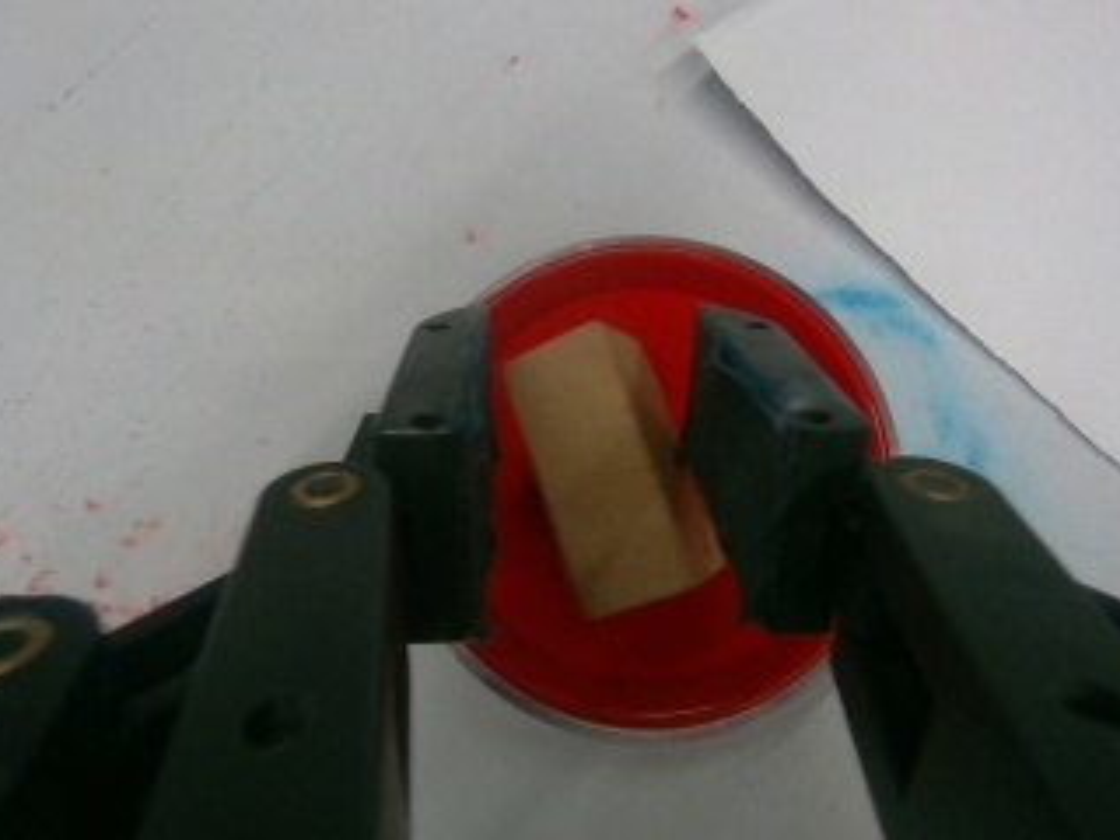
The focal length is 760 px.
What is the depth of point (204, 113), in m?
0.15
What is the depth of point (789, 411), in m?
0.08
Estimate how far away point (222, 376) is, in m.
0.14
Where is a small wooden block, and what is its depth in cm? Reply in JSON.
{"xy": [635, 533], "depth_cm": 10.0}
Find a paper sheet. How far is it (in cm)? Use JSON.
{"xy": [1048, 141], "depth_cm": 13.6}
